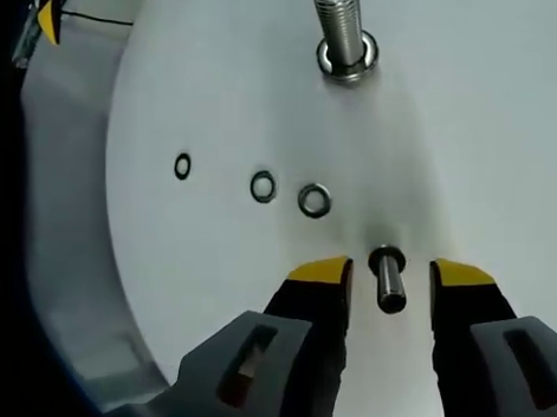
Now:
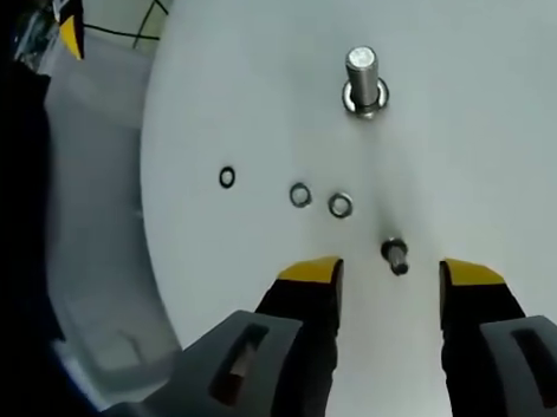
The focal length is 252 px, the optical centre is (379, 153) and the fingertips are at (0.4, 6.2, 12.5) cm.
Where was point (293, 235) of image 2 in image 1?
[257, 239]
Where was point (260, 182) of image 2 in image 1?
[222, 172]
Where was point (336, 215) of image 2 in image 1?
[308, 213]
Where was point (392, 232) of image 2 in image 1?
[381, 235]
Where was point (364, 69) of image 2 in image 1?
[341, 7]
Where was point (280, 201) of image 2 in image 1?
[242, 195]
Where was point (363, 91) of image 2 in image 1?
[342, 43]
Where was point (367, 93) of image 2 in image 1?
[347, 47]
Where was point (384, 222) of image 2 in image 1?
[372, 222]
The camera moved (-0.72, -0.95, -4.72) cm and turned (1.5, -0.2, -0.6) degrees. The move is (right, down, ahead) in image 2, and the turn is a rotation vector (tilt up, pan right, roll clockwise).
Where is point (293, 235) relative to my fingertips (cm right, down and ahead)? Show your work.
Match in image 1: (257, 239)
Lens distortion: too large to triangulate
Estimated depth ≈ 17.8 cm
Right of the camera ≈ -6.6 cm
Down from the camera ≈ 6.3 cm
Offset = (right, down, depth) − fingertips = (-6.6, 6.3, 17.8) − (0.4, 6.2, 12.5) = (-7.0, 0.1, 5.3) cm
Between the fingers? no
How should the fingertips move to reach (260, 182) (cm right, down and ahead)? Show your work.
Match in image 1: (222, 172)
Lens distortion: too large to triangulate
Estimated depth ≈ 18.7 cm
Right of the camera ≈ -9.6 cm
Down from the camera ≈ 2.4 cm
Offset = (right, down, depth) − fingertips = (-9.6, 2.4, 18.7) − (0.4, 6.2, 12.5) = (-10.0, -3.8, 6.2) cm
Between the fingers? no
